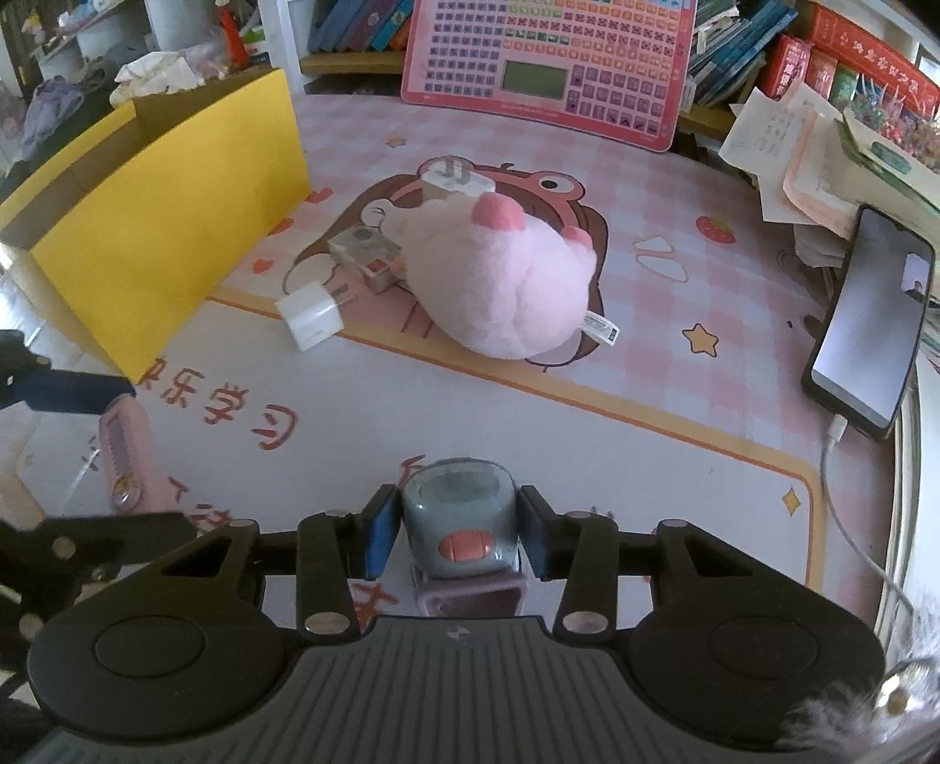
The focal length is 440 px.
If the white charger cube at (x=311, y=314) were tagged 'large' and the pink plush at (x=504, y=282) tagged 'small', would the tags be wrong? Yes
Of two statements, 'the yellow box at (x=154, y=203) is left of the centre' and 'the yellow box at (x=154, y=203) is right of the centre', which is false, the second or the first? The second
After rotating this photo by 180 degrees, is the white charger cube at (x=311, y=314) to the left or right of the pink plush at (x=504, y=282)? Right
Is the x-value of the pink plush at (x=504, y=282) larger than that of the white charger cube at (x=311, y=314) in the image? Yes
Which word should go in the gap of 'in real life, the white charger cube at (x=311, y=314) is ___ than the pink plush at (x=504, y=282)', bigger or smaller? Smaller
